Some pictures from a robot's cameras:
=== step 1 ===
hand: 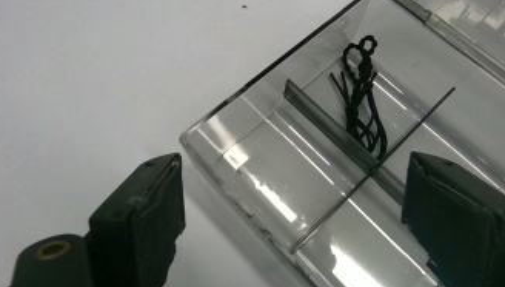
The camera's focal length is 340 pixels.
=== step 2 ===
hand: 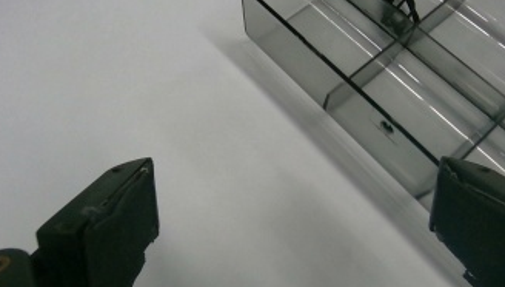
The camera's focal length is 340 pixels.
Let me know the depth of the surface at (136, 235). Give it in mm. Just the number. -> 81
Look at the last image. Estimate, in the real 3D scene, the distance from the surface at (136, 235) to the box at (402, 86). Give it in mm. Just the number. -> 155
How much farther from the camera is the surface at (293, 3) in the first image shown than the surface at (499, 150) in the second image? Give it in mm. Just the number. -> 58
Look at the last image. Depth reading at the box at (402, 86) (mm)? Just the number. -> 178
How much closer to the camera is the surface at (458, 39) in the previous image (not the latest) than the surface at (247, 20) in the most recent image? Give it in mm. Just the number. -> 28
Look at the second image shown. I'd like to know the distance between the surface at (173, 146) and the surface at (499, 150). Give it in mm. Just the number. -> 164
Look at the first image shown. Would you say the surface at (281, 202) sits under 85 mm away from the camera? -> nope
